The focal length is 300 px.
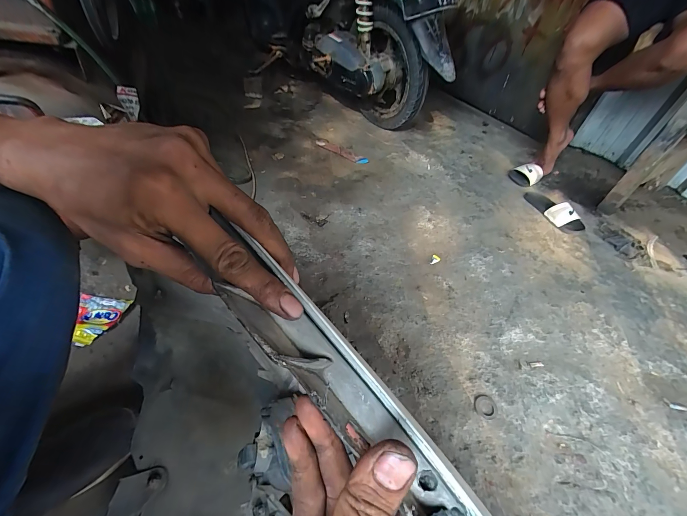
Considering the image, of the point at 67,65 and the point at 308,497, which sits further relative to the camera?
the point at 67,65

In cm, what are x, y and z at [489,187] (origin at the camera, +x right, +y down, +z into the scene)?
(58.4, -28.2, 120.8)

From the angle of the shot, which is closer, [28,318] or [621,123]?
[28,318]

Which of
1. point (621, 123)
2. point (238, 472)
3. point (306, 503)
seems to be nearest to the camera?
point (306, 503)

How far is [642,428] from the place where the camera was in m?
0.612

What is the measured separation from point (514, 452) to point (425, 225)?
2.217 feet

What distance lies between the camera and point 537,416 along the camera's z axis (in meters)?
0.605

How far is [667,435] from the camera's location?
607 mm

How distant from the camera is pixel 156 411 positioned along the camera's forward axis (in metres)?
0.513

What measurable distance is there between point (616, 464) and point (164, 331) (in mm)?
859

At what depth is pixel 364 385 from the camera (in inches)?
6.67

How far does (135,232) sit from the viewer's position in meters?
0.167

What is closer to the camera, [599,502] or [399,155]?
[599,502]

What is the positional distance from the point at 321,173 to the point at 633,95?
1384 millimetres

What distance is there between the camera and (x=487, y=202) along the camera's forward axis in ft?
3.728

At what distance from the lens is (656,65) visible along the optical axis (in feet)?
2.498

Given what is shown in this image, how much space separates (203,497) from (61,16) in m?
0.863

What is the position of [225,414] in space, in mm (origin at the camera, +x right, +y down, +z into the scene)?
(-198, 263, 507)

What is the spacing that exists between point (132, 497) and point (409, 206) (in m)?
1.021

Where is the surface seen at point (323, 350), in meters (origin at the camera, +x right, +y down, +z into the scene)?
(-0.012, 0.053, 0.175)

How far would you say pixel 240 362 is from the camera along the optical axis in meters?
0.516

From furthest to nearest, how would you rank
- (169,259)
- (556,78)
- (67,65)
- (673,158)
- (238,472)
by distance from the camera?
1. (673,158)
2. (556,78)
3. (67,65)
4. (238,472)
5. (169,259)

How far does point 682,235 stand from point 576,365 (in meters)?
0.866
